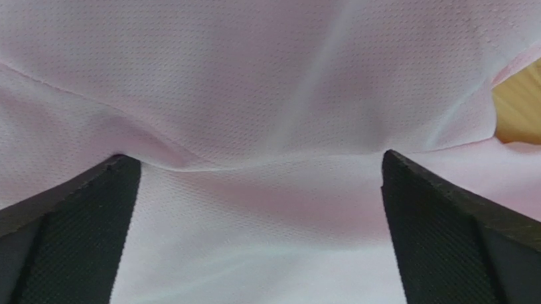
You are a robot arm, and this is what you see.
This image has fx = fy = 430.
Input: How far forward is the pink cloth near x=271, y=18, measured from the fingertips along where the gripper points, in centimeters?
Output: 2.4 cm
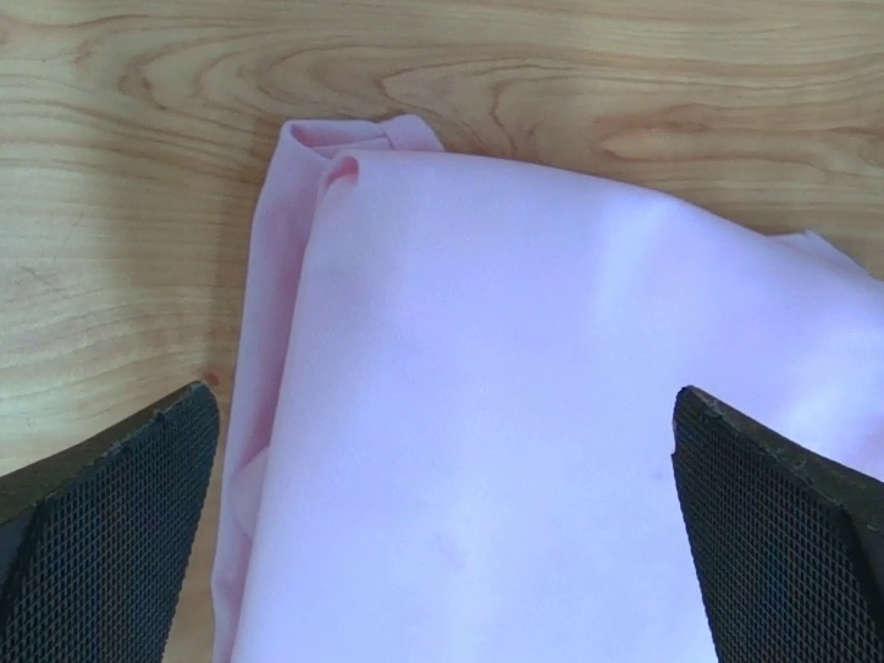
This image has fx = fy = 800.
Input: How far forward is the pink cloth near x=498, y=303, measured from the fingertips along where the gripper points, in centimeters?
Output: 7.0 cm
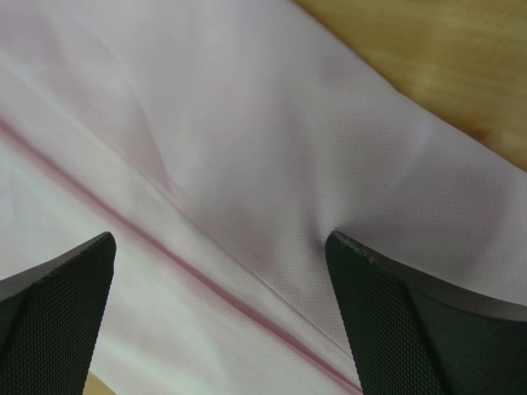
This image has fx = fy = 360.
Input: How far forward is the pink cloth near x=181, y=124, measured from the fingertips along where the gripper points, in centimeters?
Output: 4.8 cm
